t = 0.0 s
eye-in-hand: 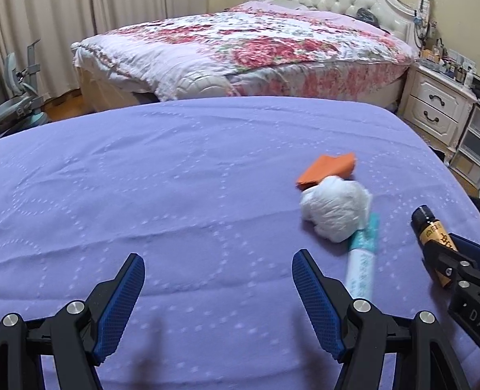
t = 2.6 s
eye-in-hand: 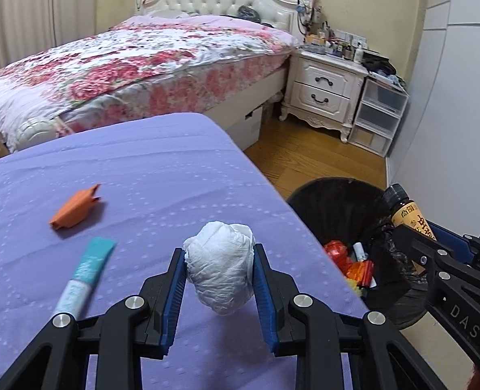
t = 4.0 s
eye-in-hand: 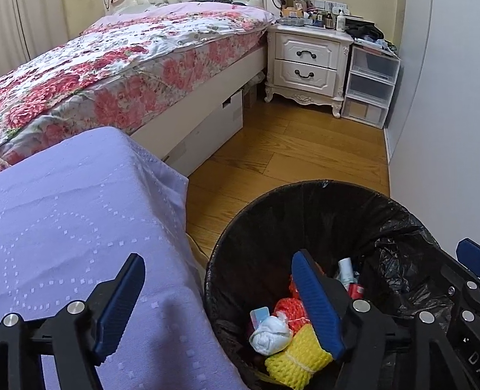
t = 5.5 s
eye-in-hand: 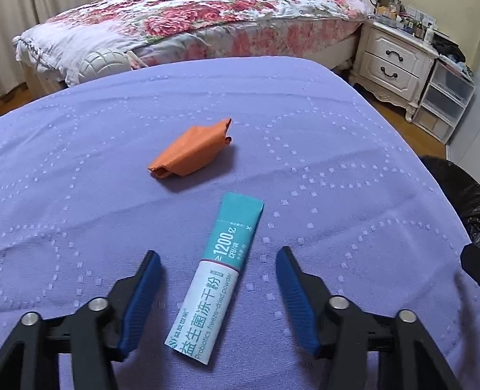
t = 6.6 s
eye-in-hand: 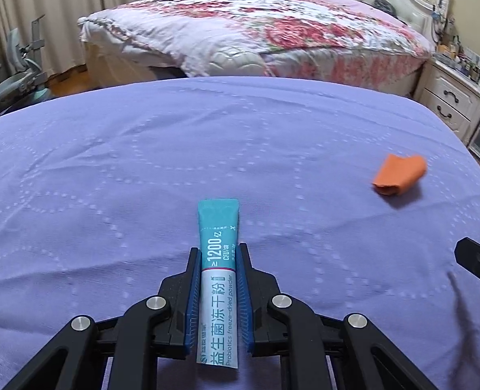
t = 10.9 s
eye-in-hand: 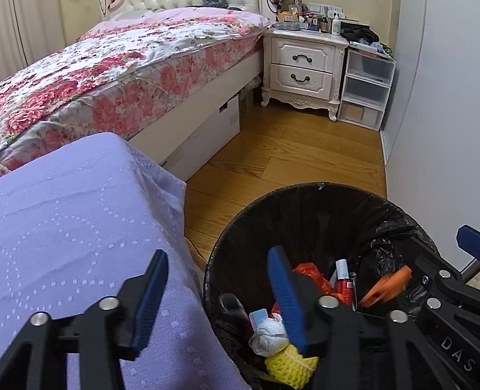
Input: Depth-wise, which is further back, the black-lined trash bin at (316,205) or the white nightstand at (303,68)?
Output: I think the white nightstand.
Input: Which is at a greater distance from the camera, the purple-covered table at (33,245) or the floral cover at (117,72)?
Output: That's the floral cover.
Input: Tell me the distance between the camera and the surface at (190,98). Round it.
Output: That's 0.90 m.
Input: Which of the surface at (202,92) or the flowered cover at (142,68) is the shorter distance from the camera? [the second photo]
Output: The flowered cover at (142,68).
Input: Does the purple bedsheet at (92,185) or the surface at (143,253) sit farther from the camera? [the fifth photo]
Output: The purple bedsheet at (92,185) is the more distant one.
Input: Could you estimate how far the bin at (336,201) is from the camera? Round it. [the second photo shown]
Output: About 0.41 m.
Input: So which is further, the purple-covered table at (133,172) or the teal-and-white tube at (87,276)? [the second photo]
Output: Looks like the purple-covered table.
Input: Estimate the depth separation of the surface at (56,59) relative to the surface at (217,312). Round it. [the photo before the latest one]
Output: Approximately 1.57 m.
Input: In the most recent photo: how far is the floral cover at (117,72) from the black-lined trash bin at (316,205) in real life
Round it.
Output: Somewhere around 0.61 m.
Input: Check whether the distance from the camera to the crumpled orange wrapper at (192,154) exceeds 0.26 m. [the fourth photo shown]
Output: no
